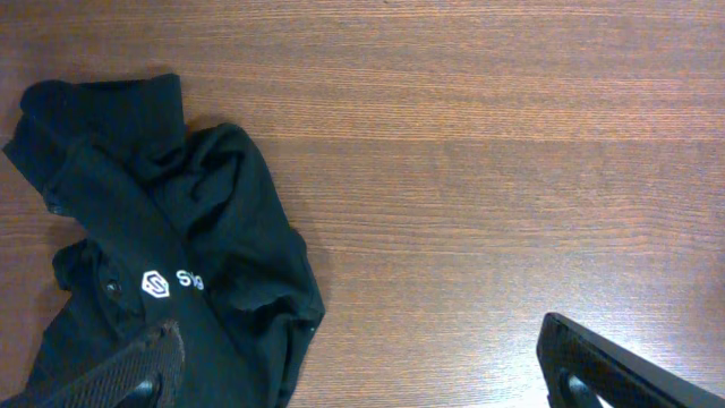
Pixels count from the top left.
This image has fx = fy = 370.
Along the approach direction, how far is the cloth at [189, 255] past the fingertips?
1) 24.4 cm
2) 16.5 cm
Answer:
2
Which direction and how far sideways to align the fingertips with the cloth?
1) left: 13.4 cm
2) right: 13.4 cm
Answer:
1
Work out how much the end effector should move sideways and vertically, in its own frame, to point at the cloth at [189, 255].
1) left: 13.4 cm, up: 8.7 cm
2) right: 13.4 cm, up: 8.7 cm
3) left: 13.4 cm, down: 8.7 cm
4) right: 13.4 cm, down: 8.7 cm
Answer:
3
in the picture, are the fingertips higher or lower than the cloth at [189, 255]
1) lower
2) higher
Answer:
1
